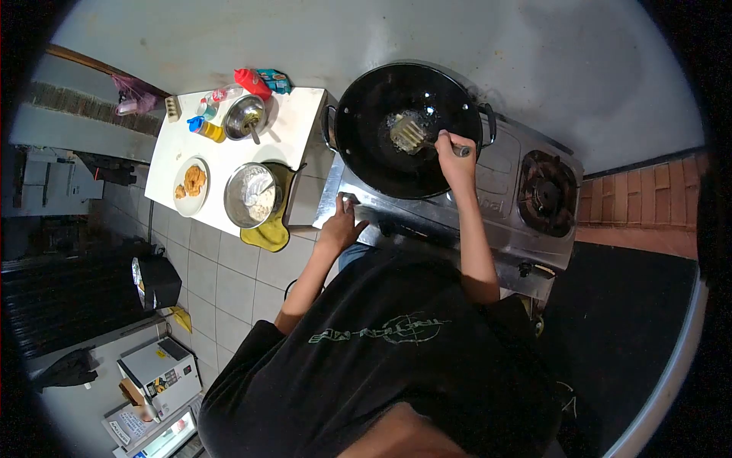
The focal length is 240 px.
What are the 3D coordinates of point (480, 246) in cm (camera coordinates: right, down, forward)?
(20.4, 3.0, 35.3)

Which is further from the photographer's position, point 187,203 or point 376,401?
point 187,203

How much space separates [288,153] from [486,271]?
0.702m

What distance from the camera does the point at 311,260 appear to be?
42.7 centimetres

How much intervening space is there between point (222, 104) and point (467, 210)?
3.578 ft

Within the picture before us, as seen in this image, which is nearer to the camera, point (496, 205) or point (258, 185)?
point (496, 205)

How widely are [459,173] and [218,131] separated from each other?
911mm

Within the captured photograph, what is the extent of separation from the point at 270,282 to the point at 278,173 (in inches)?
43.00

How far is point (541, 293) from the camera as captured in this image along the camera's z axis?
592 millimetres

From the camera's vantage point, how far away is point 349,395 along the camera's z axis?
6.88 inches

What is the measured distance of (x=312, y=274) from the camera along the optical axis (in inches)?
16.52

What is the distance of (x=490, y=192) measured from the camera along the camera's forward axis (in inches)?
20.19

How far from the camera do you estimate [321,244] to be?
1.433 feet

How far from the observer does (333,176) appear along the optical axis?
0.702 m

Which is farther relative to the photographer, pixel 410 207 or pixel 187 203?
pixel 187 203

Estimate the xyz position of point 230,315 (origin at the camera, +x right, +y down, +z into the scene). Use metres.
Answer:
(-1.113, 0.755, 1.726)

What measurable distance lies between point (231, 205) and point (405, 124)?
624 mm

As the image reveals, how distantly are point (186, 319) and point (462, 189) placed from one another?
257.3 centimetres

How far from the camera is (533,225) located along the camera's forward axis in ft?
1.586

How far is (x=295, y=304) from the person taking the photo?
0.408 meters

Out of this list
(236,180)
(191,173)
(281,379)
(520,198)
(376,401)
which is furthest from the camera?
(191,173)

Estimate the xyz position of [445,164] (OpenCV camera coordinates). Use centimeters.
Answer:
(13.9, -10.2, 34.4)

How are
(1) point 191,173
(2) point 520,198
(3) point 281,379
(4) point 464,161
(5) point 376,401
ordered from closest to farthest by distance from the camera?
1. (5) point 376,401
2. (3) point 281,379
3. (4) point 464,161
4. (2) point 520,198
5. (1) point 191,173
